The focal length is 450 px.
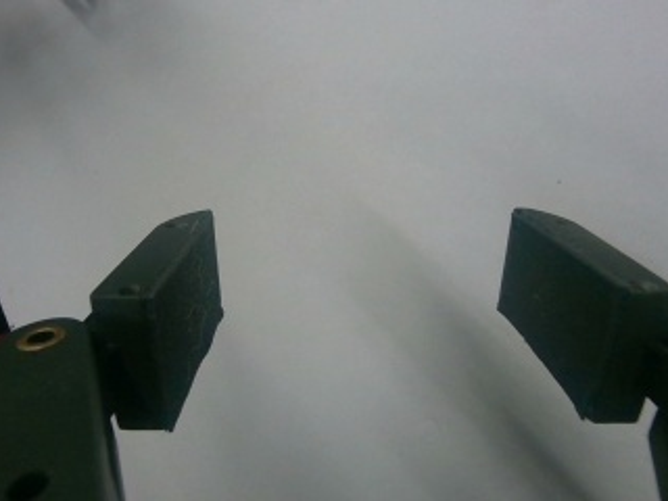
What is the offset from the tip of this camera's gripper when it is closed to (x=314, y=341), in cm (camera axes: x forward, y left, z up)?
(3.6, 1.4, -2.1)

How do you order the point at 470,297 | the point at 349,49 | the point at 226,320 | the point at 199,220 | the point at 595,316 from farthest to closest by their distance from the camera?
the point at 349,49, the point at 226,320, the point at 470,297, the point at 199,220, the point at 595,316

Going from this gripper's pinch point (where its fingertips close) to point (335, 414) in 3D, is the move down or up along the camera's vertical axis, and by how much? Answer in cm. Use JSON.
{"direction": "down", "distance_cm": 4.0}

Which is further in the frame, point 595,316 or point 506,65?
point 506,65

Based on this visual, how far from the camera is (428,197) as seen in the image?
16.1 centimetres

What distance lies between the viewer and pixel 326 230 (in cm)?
16.8

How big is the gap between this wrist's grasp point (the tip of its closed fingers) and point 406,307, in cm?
3.7

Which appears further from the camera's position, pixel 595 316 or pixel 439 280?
pixel 439 280

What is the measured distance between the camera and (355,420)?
0.132 metres

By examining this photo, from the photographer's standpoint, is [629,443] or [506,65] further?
[506,65]

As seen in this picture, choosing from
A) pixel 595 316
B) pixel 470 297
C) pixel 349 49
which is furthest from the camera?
pixel 349 49

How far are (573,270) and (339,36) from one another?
0.584 feet

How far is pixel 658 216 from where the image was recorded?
134 millimetres

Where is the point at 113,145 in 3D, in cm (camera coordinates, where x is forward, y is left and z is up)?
(23.2, 11.4, 5.5)

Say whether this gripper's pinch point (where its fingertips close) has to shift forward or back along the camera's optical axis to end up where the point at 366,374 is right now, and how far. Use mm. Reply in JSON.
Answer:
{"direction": "forward", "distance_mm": 25}

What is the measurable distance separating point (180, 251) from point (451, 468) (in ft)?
0.294

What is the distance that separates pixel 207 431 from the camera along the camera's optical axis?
144 mm

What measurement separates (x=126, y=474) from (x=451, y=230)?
133 millimetres

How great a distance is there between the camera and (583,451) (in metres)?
0.112

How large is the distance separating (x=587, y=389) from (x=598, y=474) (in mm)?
47

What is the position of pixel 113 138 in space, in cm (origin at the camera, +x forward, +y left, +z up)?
(23.5, 11.5, 5.8)

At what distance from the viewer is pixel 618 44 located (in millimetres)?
167

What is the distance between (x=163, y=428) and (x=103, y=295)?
0.085 feet

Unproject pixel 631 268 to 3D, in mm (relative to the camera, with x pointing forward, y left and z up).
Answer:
(76, -50, -3)

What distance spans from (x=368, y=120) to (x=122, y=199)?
119 millimetres

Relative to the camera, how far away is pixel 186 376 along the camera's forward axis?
8.6 centimetres

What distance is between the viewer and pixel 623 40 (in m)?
0.168
